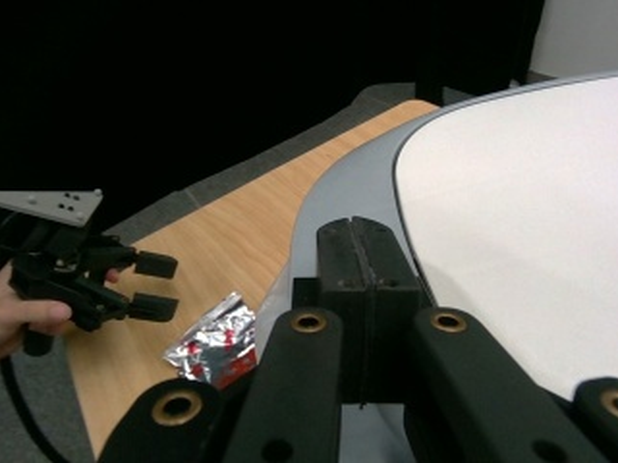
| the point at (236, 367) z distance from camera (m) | 0.37 |
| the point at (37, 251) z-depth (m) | 0.34 |
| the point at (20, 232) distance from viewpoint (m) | 0.34 |
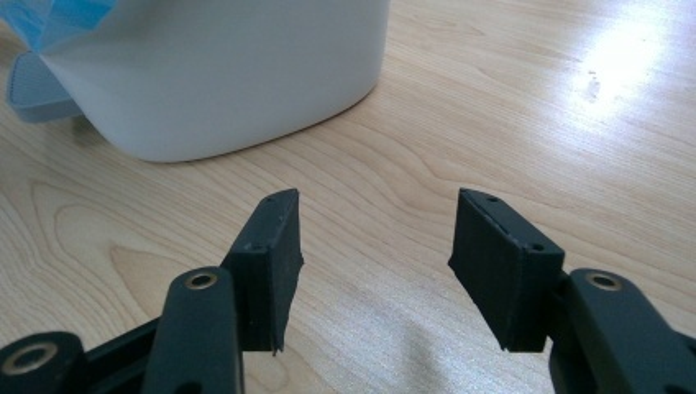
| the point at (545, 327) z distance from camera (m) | 0.07 |
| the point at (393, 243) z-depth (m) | 0.16 |
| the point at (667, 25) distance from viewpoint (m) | 0.28 |
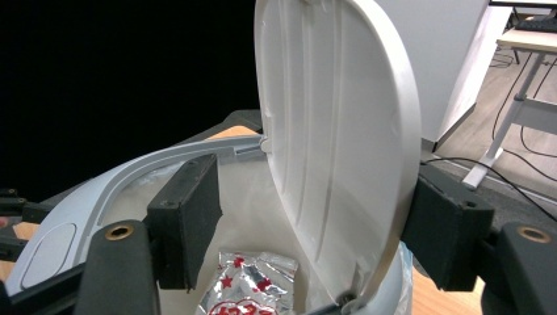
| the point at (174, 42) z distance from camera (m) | 1.35 |
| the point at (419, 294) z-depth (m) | 0.38 |
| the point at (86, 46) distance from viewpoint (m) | 1.11 |
